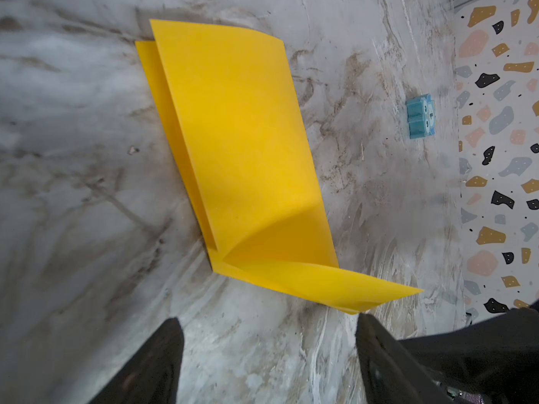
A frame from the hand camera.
- If you widened the canvas to add room next to the small ribbed blue cube at (420, 107) on the side away from the bright yellow-orange creased paper plane at (218, 74), which edge would you extend, right or left?
- right
- If two balls were rolled at equal speed straight from the camera, one to the bright yellow-orange creased paper plane at (218, 74) and one to the small ribbed blue cube at (420, 107), which object would be hit later, the bright yellow-orange creased paper plane at (218, 74) or the small ribbed blue cube at (420, 107)?
- the small ribbed blue cube
- Sweeping the bright yellow-orange creased paper plane at (218, 74) farther from the small ribbed blue cube at (420, 107): fingers go on which side of the bright yellow-orange creased paper plane at (218, 74), left or right, in the camera view?
- right
- To bring the camera into contact with one of the small ribbed blue cube at (420, 107) or the bright yellow-orange creased paper plane at (218, 74), which needs more travel?
- the small ribbed blue cube
